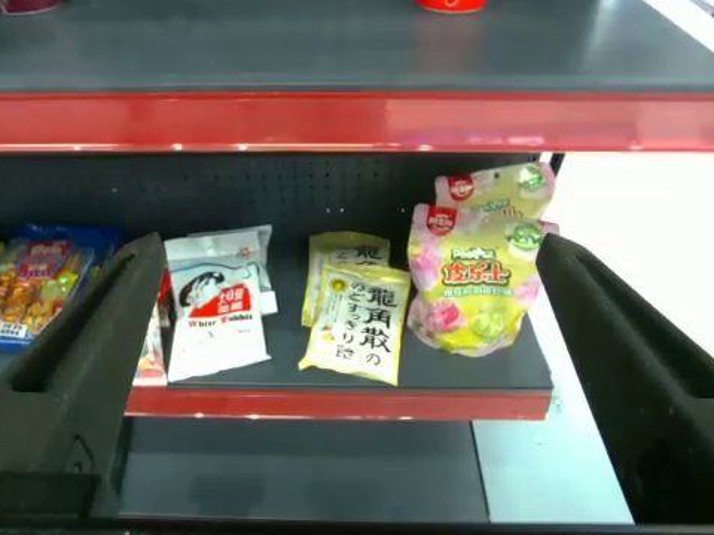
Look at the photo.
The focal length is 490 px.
- How distant is the white packet at <216, 305> from the pink-green bag at <479, 268> (centimetres)?
- Approximately 35.8 centimeters
- How much distance separates the camera from the yellow packet at <354, 318> (centimetres)?
- Approximately 69.3 centimeters
- Please check if the yellow packet at <354, 318>'s width goes beyond 6 centimeters. True or false?
- True
- Is it the pink-green bag at <479, 268> or the white packet at <216, 305> that's farther from the camera?
- The white packet
